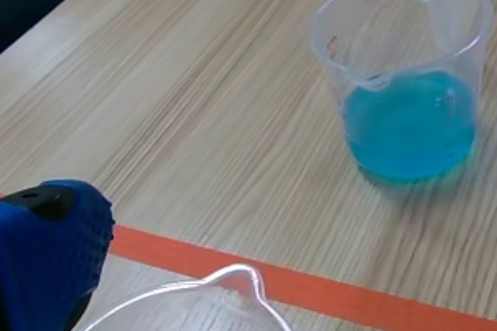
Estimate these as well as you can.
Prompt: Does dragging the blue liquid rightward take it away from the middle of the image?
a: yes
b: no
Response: a: yes

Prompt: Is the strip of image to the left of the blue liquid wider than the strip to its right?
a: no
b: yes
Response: b: yes

